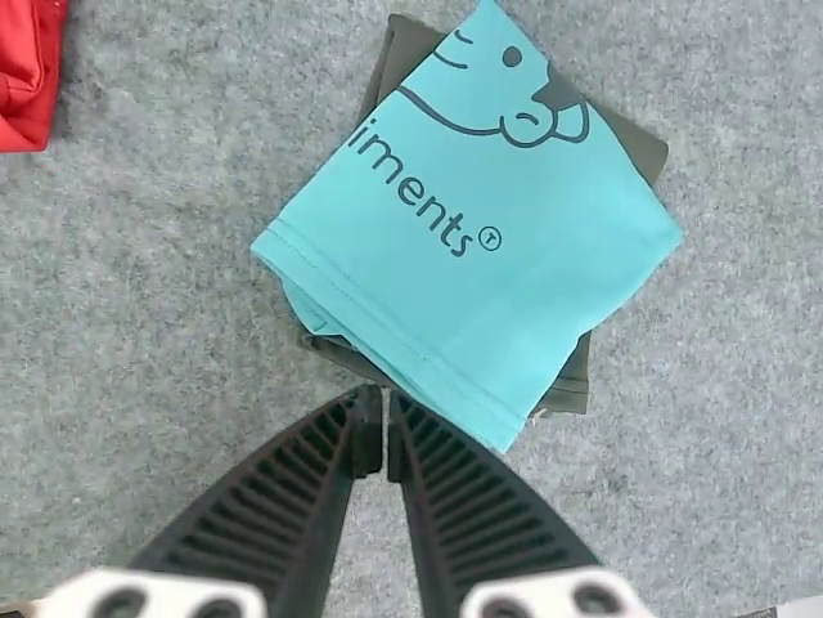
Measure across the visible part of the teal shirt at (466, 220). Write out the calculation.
Physical size ≈ 14.2 cm
Edge pixels: (356, 128), (594, 327)
Apparent size = √((594 - 356)² + (327 - 128)²) = 310 px
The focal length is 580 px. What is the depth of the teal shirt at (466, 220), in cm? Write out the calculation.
Distance = focal length × physical size / apparent size = 580 × 14.2 / 310 = 26.6 cm
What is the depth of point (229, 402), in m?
0.280
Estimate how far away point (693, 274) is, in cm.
34.8
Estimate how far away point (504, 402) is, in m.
0.254
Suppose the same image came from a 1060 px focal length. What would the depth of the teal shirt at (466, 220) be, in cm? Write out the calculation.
Distance = focal length × physical size / apparent size = 1060 × 14.2 / 310 = 48.6 cm
